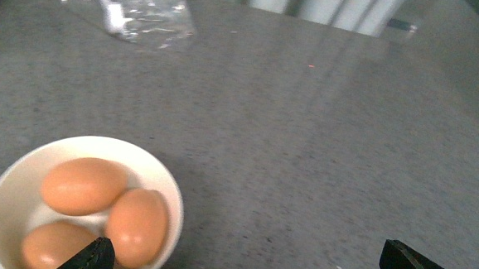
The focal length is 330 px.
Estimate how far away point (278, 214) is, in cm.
29.6
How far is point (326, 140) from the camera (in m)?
0.37
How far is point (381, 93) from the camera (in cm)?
46.0
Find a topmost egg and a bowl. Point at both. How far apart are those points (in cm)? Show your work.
Topmost egg: at (82, 186), depth ≈ 22.4 cm
Bowl: at (16, 209), depth ≈ 21.5 cm
Offset across the image ≈ 4.3 cm
Depth offset = 22.4 − 21.5 = 0.9 cm
Distance = √(offset across the image² + depth offset²) = √(4.3² + 0.9²) = 4.4 cm
